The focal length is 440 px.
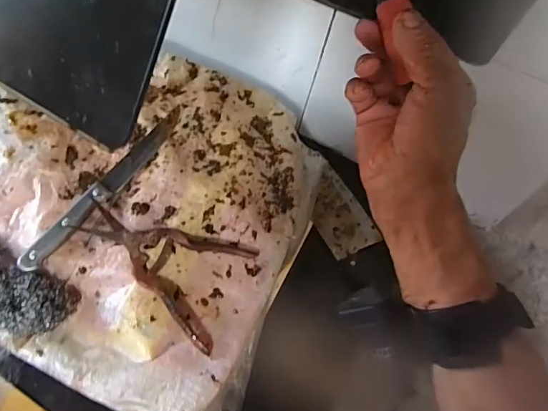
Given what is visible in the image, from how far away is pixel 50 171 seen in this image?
0.455 m

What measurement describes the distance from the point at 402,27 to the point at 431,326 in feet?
0.607

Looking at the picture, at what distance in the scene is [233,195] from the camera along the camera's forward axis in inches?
19.70

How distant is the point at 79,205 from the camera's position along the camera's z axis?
44.3 cm

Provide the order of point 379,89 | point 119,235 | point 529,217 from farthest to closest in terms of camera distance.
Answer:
point 529,217
point 119,235
point 379,89

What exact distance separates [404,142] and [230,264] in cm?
25.6

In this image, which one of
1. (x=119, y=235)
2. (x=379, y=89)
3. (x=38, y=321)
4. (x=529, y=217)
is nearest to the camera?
(x=379, y=89)

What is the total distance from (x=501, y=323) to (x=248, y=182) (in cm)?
30.4

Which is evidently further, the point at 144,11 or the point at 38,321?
the point at 144,11

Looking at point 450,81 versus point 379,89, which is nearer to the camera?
point 450,81

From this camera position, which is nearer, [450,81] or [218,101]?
[450,81]

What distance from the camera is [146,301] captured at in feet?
1.380

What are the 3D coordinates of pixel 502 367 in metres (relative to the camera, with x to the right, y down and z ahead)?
(0.130, 0.093, 0.275)

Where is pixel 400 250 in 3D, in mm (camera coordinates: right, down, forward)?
(80, 28, 295)

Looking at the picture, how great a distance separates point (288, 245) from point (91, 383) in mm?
242

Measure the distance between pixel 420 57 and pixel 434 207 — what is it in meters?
0.089

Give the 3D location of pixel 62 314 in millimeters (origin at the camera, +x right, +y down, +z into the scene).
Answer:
(-202, 104, 402)

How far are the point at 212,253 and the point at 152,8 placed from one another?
585 millimetres

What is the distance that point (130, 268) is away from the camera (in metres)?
0.425

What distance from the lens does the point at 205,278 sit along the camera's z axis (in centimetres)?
46.0

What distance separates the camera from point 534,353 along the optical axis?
277 mm

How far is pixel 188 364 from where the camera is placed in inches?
16.24

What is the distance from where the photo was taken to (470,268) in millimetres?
275
